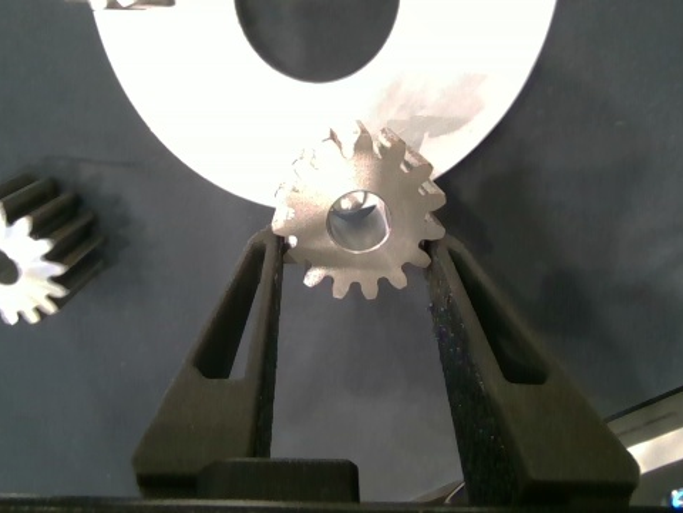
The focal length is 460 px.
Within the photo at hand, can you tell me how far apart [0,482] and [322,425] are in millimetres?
197

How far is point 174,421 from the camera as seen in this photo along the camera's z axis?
0.068 m

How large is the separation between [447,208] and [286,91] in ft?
0.231

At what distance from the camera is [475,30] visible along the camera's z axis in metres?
0.140

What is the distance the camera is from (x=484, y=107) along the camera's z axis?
149 mm

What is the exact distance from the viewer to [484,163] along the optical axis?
0.163m

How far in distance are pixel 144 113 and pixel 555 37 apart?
0.134 meters

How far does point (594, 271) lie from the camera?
0.182 meters

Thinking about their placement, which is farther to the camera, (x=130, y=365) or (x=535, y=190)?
(x=130, y=365)

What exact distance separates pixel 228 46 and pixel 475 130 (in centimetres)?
8.3

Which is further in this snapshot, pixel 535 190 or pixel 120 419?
pixel 120 419

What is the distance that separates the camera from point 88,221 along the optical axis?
0.562 feet

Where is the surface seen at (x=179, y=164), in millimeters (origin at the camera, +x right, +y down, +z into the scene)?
(-59, -34, 166)

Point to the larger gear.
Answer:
(359,214)

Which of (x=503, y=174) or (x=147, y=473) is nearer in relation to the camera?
(x=147, y=473)

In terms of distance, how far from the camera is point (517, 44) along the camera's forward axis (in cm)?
14.1

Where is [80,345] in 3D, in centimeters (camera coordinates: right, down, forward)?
(-12.1, 4.1, 20.6)

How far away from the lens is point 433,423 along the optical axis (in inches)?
8.66

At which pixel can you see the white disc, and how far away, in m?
(457, 99), 0.148 m
